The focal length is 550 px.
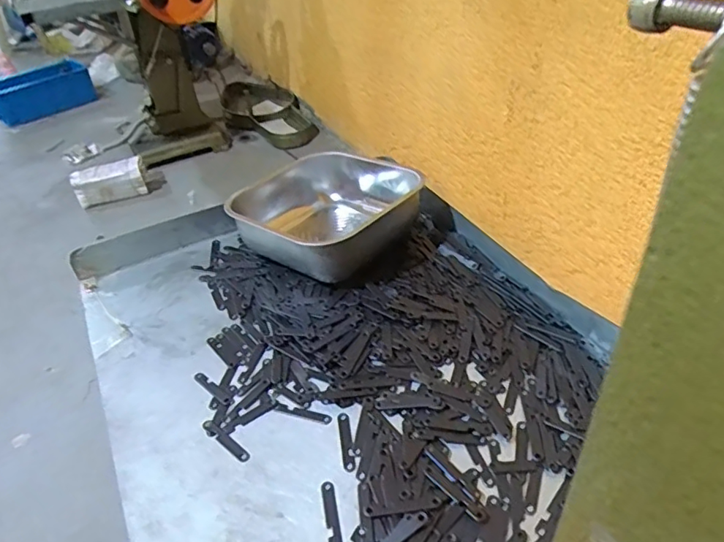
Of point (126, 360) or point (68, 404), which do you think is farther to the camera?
point (68, 404)

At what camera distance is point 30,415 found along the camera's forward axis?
4.975ft

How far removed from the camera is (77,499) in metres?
1.314

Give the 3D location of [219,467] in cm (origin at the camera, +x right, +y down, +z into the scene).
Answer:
(-10.8, 14.9, 41.4)

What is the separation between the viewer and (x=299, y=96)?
2837 mm

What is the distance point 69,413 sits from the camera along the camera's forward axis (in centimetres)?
150.8

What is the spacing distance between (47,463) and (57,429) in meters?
0.101

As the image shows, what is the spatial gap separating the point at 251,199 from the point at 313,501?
1.213 feet

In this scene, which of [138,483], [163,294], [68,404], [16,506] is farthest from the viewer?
[68,404]

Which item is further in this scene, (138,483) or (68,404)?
(68,404)

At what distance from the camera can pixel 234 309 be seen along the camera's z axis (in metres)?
0.558

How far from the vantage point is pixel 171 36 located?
2190 mm

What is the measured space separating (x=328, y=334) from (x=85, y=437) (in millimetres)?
1218

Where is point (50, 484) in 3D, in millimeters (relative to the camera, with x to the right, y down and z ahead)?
(-775, 532, 1363)

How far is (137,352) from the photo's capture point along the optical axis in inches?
20.40

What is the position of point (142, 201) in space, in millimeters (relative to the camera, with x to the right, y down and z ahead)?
(-920, -293, 2293)

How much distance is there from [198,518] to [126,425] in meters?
0.111

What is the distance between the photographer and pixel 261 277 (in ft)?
1.921

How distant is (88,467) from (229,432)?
3.761 ft

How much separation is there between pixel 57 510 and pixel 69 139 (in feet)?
5.981

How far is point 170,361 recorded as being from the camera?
50.5cm

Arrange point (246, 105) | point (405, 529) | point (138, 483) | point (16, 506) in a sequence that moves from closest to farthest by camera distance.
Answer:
point (405, 529), point (138, 483), point (16, 506), point (246, 105)

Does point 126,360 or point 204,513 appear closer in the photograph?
point 204,513
